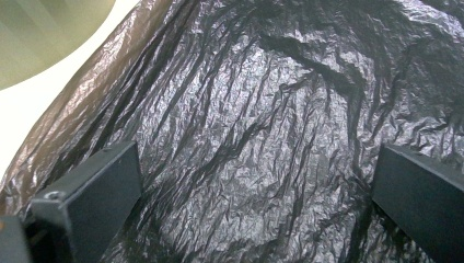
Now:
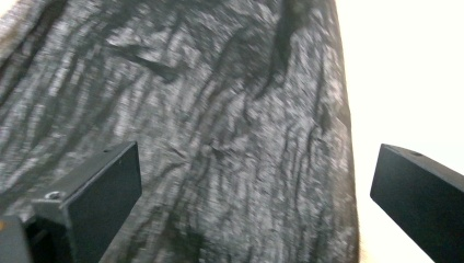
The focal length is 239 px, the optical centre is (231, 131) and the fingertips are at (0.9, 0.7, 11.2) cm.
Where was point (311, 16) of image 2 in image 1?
out of view
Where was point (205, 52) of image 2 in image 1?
[378, 62]
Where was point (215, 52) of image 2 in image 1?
[389, 62]
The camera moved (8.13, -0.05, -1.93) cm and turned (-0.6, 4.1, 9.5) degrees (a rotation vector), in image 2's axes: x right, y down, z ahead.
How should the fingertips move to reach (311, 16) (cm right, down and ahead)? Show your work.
Same point in image 1: out of view, so can't triangulate
Depth by eye ~ 15.4 cm
Right of the camera = (x - centre x) * depth / focal length = (311 - 231) * 15.4 / 239 = 5.2 cm
Down from the camera = (y - centre y) * depth / focal length = (16 - 131) * 15.4 / 239 = -7.4 cm
From the fingertips = (right, down, depth) - fingertips = (5.2, -7.4, 15.4) - (0.9, 0.7, 11.2) = (4.3, -8.1, 4.2) cm
Is that point where the fingertips would close? no
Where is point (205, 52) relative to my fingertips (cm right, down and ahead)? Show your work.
Same point in image 1: (378, 62)
Lens distortion: small
With the camera's turn undone = (378, 62) rotated by (0.6, -4.1, -9.5) degrees = (343, 41)
Shift in x = 343 - 205 = 138 px
Pixels from centre = 343 - 231 = 112 px
Depth = (focal length * move right - pixels from centre * move ahead) / shift = (239 * 8.13 - 112 * (-1.93)) / 138 = (1943.07 - (-216.16)) / 138 = 2159.23 / 138 = 15.6 cm
Right of the camera = (x - centre x) * depth / focal length = (205 - 231) * 15.6 / 239 = -1.7 cm
Down from the camera = (y - centre y) * depth / focal length = (52 - 131) * 15.6 / 239 = -5.2 cm
From the fingertips = (right, down, depth) - fingertips = (-1.7, -5.2, 15.6) - (0.9, 0.7, 11.2) = (-2.6, -5.9, 4.4) cm
Is that point where the fingertips would close? no
